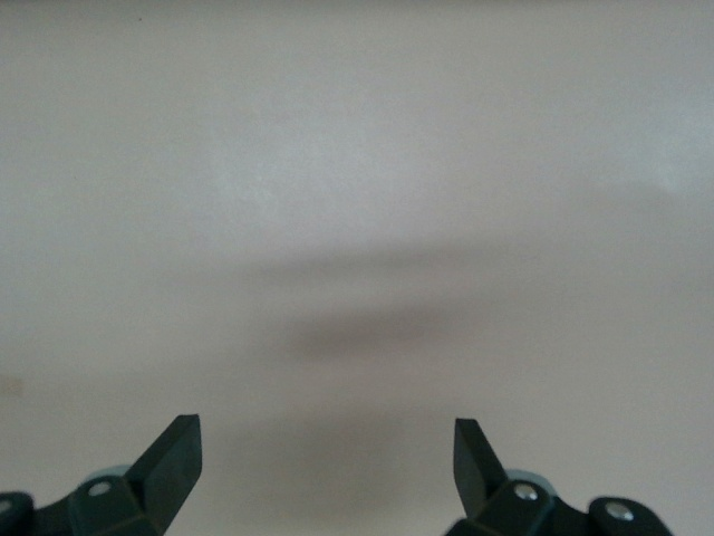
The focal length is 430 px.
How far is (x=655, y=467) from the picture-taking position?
57.5 cm

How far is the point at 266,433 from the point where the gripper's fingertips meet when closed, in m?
0.414

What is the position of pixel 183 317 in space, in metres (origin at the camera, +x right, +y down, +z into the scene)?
(-0.210, 0.057, 0.513)

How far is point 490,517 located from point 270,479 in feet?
1.693

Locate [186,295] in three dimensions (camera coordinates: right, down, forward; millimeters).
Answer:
(-205, 30, 510)

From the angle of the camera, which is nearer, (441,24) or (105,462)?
(441,24)

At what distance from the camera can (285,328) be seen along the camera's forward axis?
0.522m

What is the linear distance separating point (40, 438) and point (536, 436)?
24.40 inches

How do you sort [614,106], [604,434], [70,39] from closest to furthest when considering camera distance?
1. [70,39]
2. [614,106]
3. [604,434]

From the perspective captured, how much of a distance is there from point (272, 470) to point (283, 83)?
46.9 cm

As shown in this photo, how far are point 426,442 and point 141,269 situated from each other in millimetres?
410

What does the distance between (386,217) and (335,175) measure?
0.077m

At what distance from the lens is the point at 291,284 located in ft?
1.694

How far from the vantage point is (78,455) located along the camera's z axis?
52.6 centimetres

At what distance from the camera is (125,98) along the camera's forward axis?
479mm

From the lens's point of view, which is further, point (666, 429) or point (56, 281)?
point (666, 429)

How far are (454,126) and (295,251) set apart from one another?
0.782 feet

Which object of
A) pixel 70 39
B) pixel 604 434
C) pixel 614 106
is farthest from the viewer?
pixel 604 434

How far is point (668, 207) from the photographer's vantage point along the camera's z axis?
1.751 ft

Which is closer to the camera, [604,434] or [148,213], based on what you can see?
[148,213]

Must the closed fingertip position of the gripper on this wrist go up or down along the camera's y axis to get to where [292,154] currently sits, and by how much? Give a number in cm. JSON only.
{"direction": "up", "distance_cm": 19.2}

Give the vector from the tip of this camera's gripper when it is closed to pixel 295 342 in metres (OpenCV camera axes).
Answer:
(-0.068, 0.028, 0.361)

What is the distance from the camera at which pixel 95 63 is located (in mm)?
472

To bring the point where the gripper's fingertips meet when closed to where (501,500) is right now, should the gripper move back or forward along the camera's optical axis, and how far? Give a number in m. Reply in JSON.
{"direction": "back", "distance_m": 0.062}

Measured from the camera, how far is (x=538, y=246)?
1.738 feet

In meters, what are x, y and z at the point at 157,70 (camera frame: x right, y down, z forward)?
(-0.225, -0.222, 0.478)

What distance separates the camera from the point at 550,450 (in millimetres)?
564
